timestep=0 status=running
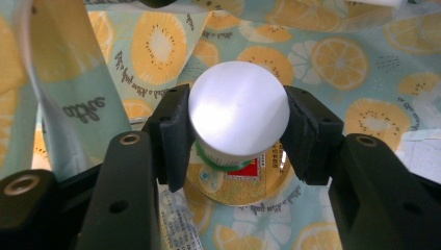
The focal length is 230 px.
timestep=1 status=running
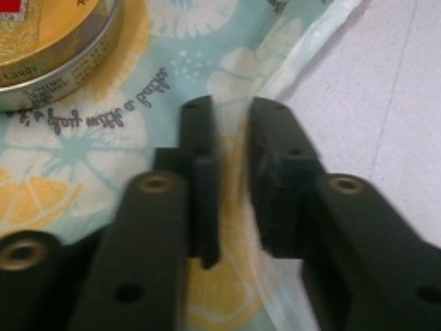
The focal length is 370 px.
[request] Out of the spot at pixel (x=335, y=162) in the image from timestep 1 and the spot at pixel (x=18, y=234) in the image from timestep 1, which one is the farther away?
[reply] the spot at pixel (x=335, y=162) in the image from timestep 1
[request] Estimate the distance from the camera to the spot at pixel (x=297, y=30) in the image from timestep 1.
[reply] 4.7 inches
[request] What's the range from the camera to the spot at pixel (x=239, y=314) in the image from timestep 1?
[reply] 3.8 inches
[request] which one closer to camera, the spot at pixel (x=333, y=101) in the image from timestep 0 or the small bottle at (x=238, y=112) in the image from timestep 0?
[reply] the small bottle at (x=238, y=112) in the image from timestep 0
